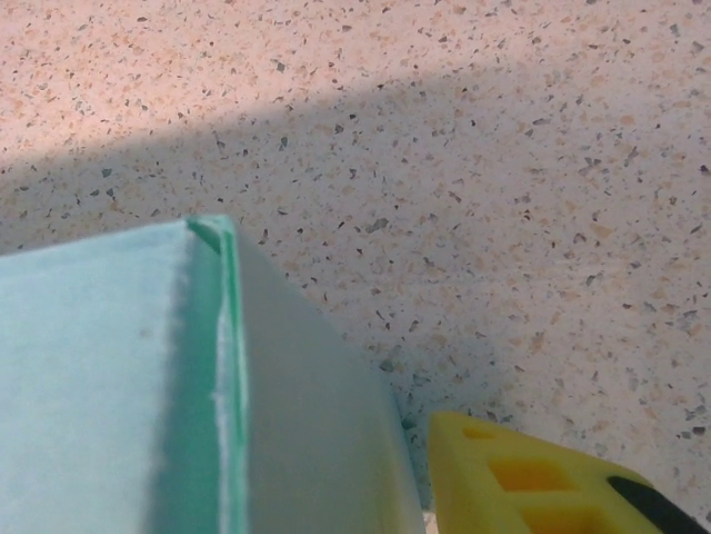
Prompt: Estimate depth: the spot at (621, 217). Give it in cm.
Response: ~12.7cm

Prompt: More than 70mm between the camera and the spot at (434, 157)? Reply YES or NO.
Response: YES

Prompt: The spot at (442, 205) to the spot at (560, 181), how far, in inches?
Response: ~1.4in

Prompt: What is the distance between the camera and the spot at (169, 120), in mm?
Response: ~166mm

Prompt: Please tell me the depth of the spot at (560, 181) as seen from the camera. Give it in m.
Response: ~0.132m

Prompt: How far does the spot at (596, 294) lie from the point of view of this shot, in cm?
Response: ~12.3cm

